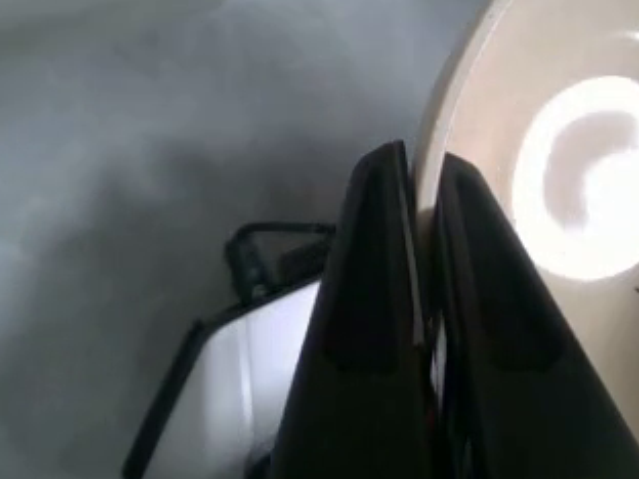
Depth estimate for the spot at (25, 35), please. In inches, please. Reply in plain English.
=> The spot at (25, 35) sits about 19.8 inches away.
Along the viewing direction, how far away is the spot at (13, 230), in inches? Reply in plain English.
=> It's about 25.5 inches away.
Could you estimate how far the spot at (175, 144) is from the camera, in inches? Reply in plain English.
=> The camera is 27.1 inches from the spot at (175, 144).
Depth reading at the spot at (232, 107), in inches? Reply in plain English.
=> It's 27.7 inches away.
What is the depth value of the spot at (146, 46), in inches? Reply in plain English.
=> Around 26.9 inches.
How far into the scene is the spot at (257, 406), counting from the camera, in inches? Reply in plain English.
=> That's 18.4 inches.
